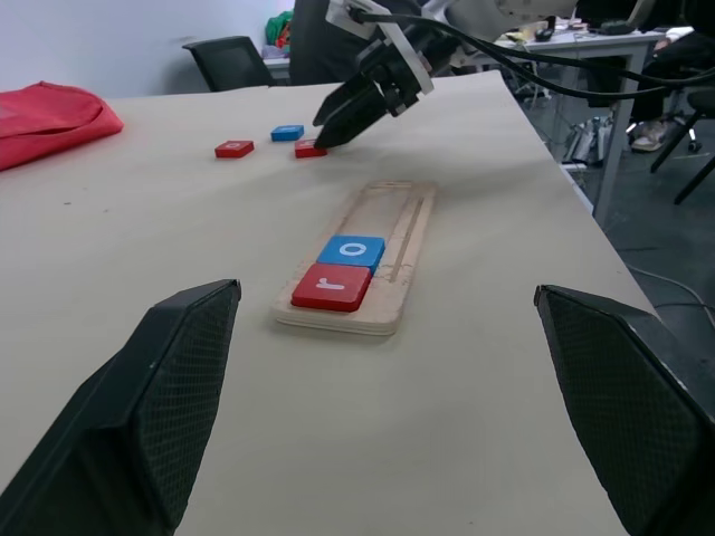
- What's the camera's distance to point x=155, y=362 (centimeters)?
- It's 6.3 centimeters away.
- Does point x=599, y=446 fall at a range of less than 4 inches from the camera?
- yes
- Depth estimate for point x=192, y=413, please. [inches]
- The depth is 2.9 inches.
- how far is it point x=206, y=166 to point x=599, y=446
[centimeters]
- They're about 38.9 centimeters apart.
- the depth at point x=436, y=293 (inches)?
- Around 8.1 inches.
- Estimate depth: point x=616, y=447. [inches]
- Close to 2.8 inches.
